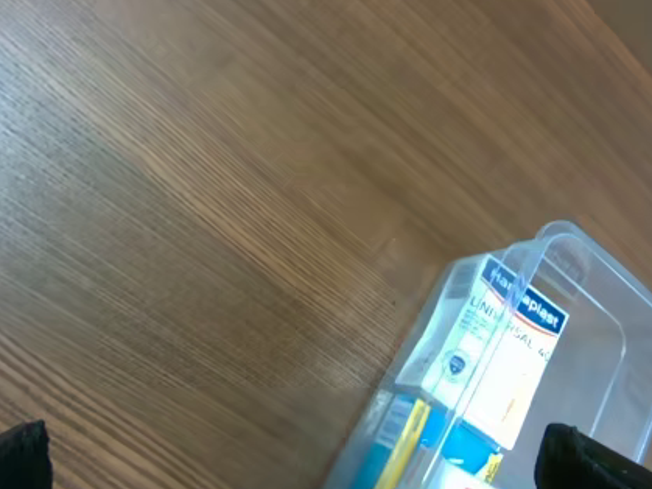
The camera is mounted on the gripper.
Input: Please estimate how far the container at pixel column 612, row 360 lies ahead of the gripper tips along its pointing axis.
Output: about 0.214 m
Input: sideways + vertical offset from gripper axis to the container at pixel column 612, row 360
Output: right 0.218 m / down 0.136 m
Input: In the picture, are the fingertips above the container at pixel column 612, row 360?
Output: no
